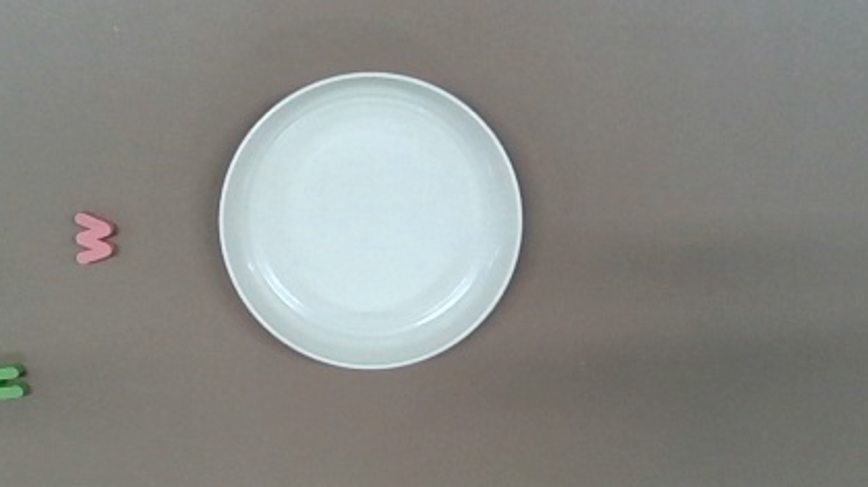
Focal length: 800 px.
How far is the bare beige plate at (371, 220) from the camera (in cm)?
52.7
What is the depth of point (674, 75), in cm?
53.1
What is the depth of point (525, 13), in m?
0.52
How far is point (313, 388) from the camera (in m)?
0.58
